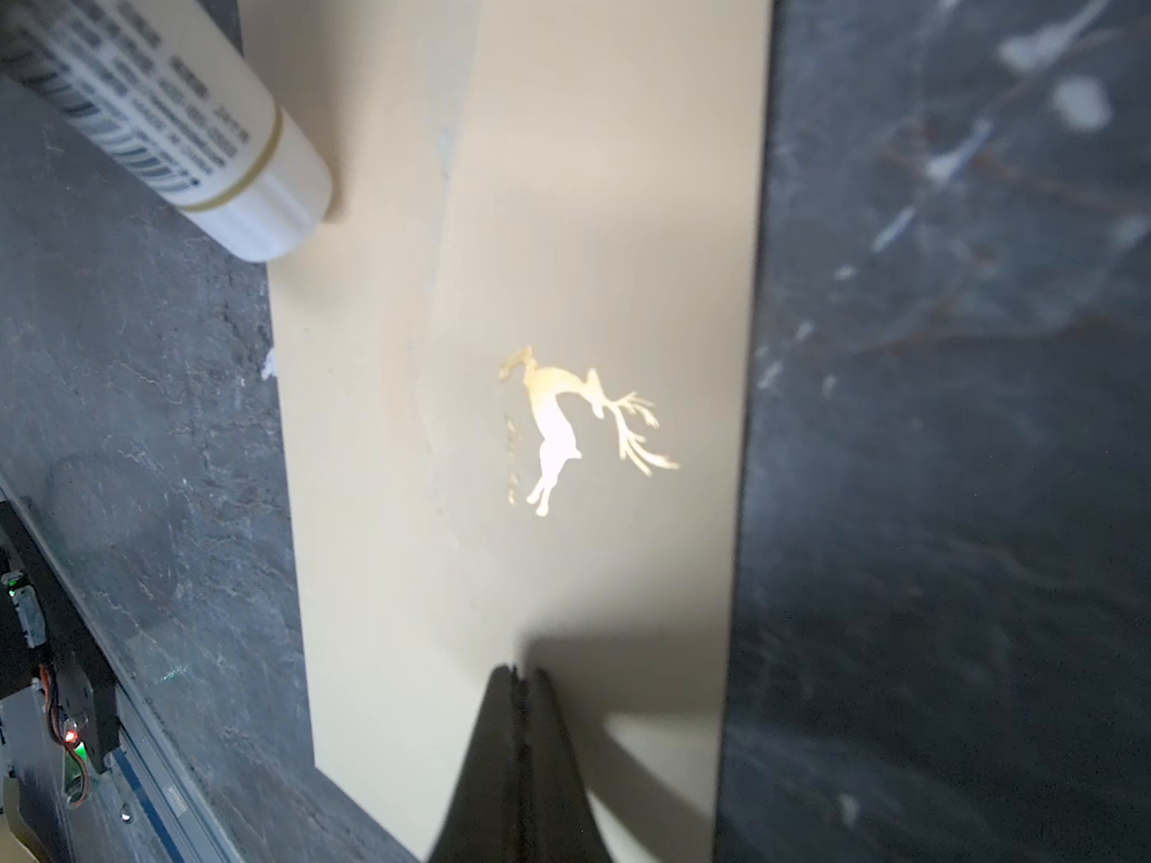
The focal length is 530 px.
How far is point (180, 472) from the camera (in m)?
0.181
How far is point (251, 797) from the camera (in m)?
0.191
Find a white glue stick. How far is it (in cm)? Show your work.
Pixel: (117, 44)
Endpoints: (85, 134), (216, 27)
Apparent size = √((216 − 85)² + (134 − 27)²) = 169 px
Physical size ≈ 2.3 cm
Depth = focal length × physical size ÷ apparent size = 530 × 2.3 ÷ 169 = 7.2 cm
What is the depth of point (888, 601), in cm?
6.1
